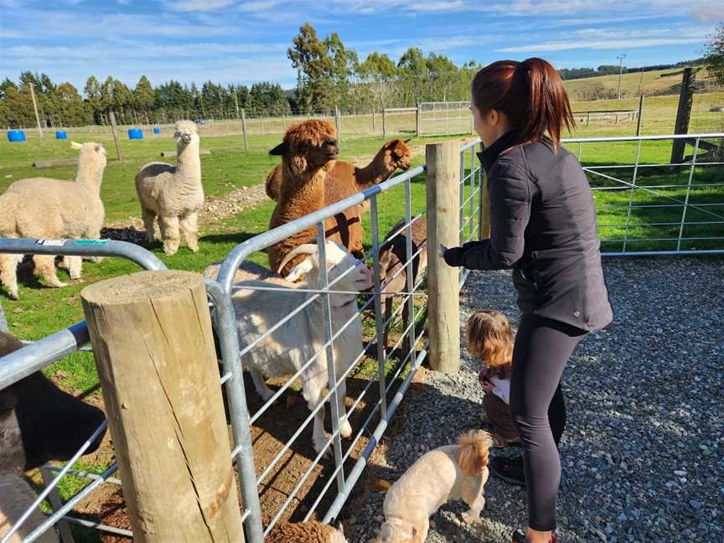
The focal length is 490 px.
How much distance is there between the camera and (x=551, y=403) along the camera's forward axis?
109 inches

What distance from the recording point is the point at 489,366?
123 inches

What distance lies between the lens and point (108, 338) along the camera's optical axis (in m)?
1.03

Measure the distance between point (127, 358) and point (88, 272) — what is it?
24.7 feet

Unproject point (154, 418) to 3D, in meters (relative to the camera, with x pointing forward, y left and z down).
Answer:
(1.10, 0.46, 0.33)

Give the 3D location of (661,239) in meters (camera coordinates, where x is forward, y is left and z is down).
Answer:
(7.05, -4.27, -0.46)

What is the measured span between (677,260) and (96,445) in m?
7.43

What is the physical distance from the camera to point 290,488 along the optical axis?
3.03 meters

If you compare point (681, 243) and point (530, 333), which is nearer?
point (530, 333)

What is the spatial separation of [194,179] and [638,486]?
7681mm

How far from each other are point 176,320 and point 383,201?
33.8 feet

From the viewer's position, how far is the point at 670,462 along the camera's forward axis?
3.06m

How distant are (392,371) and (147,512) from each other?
3259 mm

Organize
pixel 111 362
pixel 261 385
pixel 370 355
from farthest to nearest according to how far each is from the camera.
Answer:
pixel 370 355, pixel 261 385, pixel 111 362

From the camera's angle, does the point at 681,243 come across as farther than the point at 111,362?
Yes

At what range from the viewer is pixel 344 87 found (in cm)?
5119

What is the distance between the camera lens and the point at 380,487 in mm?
2992

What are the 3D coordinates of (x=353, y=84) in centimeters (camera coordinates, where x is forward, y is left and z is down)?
(5119, 91, -1937)

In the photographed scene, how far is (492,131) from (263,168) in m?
15.8

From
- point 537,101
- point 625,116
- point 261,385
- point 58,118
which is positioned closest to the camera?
point 537,101

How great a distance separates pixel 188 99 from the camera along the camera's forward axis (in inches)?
2660

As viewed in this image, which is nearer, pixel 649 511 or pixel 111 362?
pixel 111 362

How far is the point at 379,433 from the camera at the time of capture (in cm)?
329
